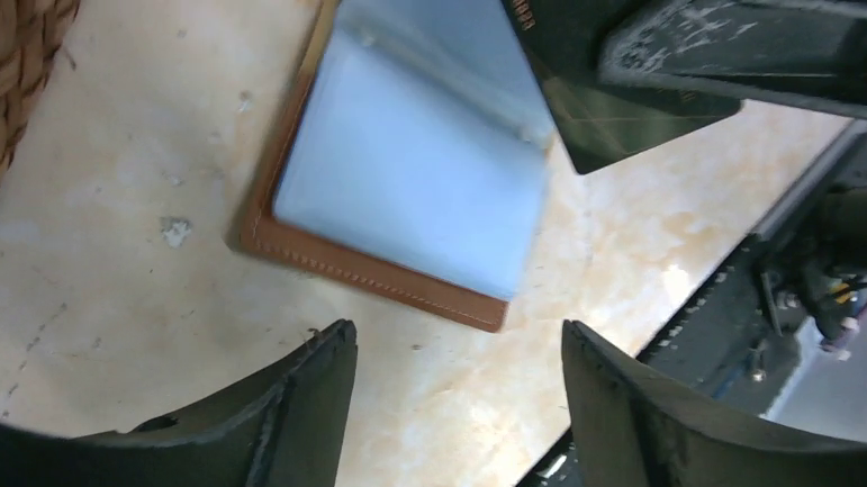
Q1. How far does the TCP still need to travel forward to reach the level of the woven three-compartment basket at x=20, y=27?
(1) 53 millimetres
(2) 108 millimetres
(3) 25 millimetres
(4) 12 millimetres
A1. (4) 12 millimetres

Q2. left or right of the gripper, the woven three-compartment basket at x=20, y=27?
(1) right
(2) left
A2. (2) left

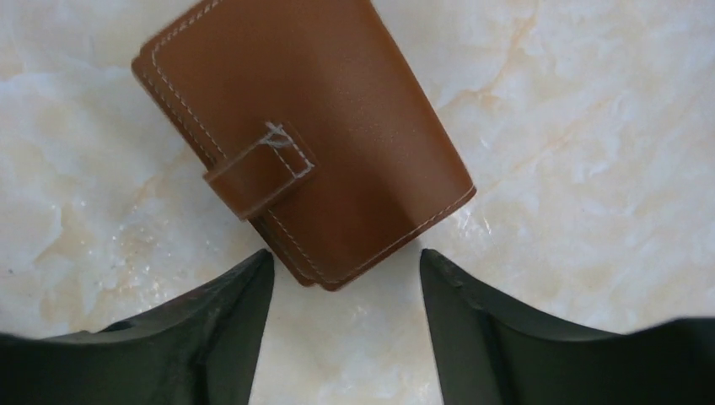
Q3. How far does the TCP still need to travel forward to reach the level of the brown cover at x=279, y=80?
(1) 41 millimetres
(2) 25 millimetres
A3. (2) 25 millimetres

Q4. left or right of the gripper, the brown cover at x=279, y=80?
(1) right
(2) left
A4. (2) left

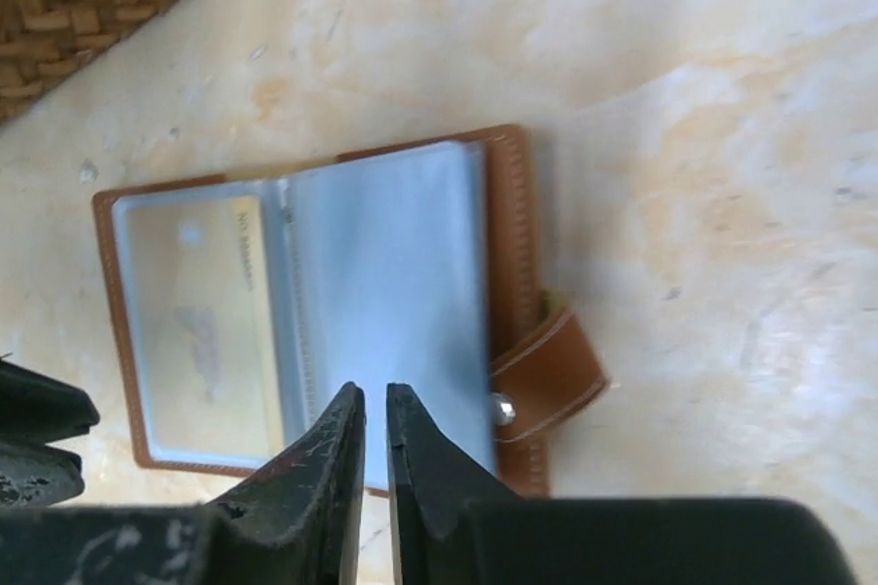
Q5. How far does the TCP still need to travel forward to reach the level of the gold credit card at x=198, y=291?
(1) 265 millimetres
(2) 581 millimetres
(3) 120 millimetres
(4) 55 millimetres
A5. (4) 55 millimetres

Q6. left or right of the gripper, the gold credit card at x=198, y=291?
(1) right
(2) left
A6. (2) left

